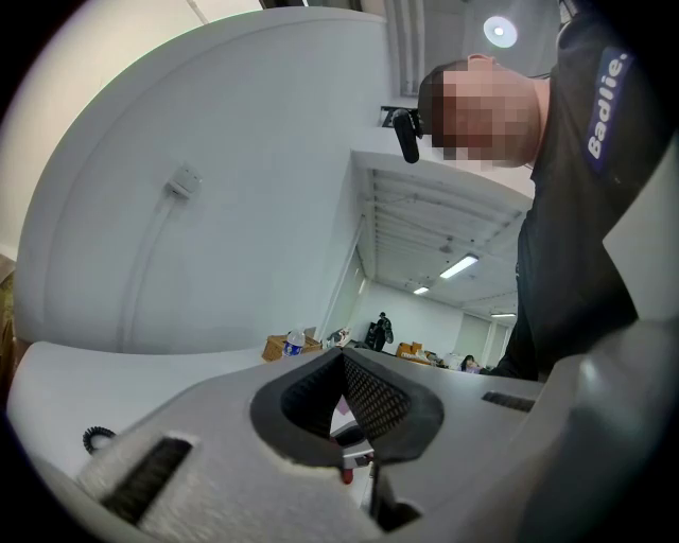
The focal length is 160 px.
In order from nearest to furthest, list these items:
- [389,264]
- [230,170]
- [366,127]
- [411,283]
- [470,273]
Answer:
[230,170], [366,127], [470,273], [389,264], [411,283]

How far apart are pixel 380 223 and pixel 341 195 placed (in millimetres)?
1344

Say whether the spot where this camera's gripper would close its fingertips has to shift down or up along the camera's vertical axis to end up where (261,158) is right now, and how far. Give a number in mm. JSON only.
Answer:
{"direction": "up", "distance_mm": 527}

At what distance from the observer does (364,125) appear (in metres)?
1.36

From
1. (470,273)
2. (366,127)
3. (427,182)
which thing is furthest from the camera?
(470,273)

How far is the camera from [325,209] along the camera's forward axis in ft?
4.02

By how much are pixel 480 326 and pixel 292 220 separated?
696.3 cm

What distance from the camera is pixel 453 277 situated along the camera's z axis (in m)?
3.15

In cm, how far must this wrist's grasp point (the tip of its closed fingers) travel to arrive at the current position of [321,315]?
179.8

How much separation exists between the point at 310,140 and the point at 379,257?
10.747ft

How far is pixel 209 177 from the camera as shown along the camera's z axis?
391mm

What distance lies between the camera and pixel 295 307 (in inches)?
47.72

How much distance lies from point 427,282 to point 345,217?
134.60 inches

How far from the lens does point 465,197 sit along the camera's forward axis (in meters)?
1.42

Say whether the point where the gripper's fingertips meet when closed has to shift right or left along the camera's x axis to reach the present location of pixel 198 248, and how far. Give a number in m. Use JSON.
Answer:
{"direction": "left", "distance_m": 0.490}

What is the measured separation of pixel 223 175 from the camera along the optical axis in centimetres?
43.3

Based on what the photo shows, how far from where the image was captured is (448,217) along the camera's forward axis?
1.82 m

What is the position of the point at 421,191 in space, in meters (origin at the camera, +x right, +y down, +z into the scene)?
(0.953, -0.939, 1.655)

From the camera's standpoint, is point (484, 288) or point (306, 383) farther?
point (484, 288)

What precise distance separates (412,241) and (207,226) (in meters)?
2.83

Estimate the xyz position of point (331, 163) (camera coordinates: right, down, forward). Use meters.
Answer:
(-0.070, -0.813, 1.079)

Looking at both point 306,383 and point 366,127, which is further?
point 366,127

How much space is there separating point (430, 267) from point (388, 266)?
1096 millimetres

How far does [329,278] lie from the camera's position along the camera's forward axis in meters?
1.75

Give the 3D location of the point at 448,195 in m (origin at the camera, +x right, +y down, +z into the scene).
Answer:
(1.221, -0.858, 1.521)

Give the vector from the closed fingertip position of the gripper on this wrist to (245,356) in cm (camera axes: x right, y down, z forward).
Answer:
(-40.0, 30.2, 44.7)

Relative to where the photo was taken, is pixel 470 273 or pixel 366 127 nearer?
pixel 366 127
